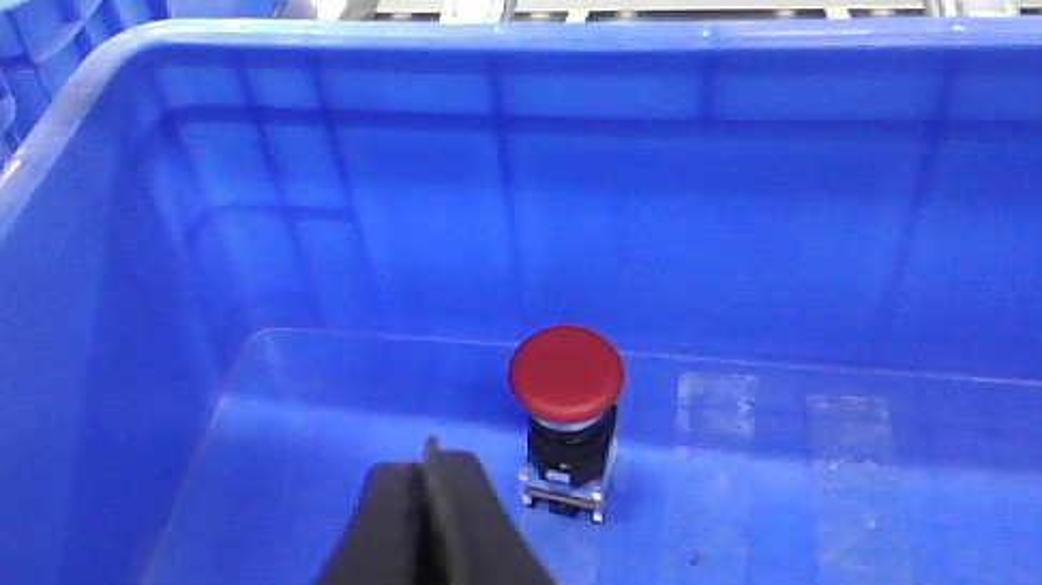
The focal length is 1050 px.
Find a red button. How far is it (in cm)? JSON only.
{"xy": [567, 371], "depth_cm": 35.2}
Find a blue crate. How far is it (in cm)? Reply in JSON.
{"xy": [266, 253], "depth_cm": 44.0}
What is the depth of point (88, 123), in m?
0.351
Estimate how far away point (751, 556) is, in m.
0.373
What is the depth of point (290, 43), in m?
0.361
